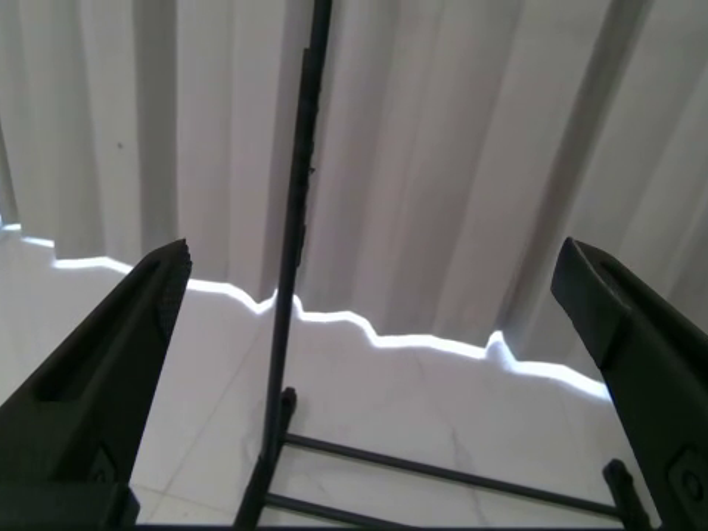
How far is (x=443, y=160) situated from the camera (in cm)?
105.8

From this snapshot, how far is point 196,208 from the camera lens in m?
1.213

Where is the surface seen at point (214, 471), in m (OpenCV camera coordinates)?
(-0.259, 0.383, 0.883)

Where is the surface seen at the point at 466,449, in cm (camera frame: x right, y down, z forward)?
(24.0, 39.4, 104.1)

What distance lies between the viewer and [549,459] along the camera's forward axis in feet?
3.452

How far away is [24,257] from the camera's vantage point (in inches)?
51.22

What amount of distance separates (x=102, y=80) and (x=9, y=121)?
0.322m

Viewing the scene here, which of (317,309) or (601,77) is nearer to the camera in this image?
(601,77)

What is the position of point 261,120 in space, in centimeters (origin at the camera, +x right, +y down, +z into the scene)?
(-20.8, -32.6, 108.0)

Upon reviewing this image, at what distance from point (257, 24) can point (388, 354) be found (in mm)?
823

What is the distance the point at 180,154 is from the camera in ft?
3.800

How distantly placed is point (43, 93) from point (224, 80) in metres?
0.467

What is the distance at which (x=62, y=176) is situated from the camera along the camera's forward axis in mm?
1202

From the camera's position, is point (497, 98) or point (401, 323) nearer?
point (497, 98)

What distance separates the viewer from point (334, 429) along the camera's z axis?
1.021 metres

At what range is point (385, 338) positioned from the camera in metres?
1.272

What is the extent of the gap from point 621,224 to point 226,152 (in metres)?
0.899

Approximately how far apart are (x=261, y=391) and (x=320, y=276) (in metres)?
0.322

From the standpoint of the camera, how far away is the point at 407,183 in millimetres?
1095

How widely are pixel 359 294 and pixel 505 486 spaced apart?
54.2cm

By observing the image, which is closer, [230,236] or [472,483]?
[472,483]
